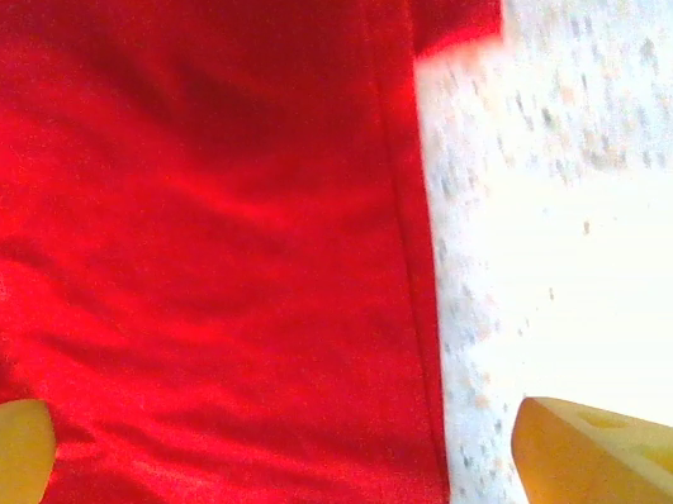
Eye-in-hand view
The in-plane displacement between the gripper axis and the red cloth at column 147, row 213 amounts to 4.1 cm left and 1.1 cm up.
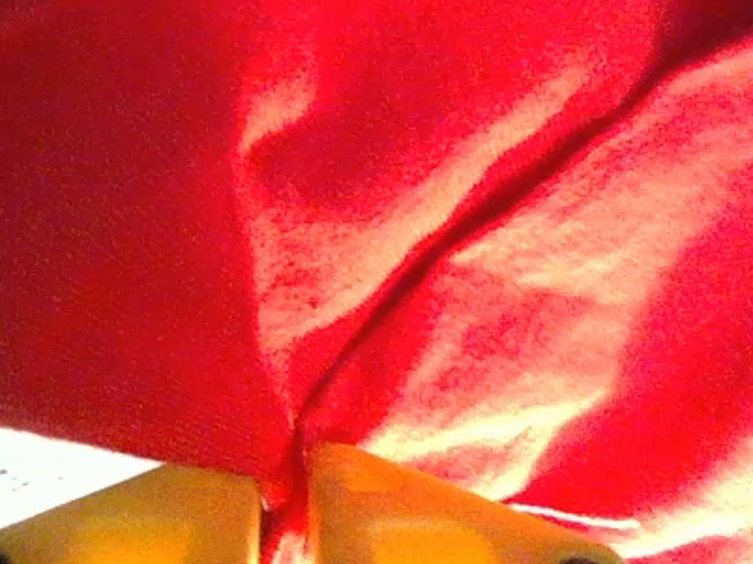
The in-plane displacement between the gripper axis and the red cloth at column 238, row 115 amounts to 0.6 cm left and 4.2 cm up.
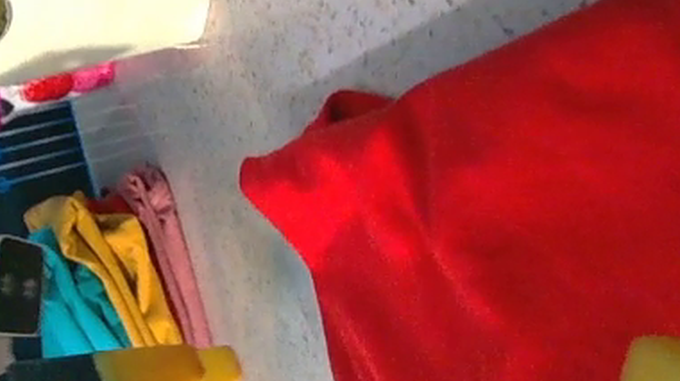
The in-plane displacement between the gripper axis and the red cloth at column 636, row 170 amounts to 6.4 cm right and 0.5 cm up.
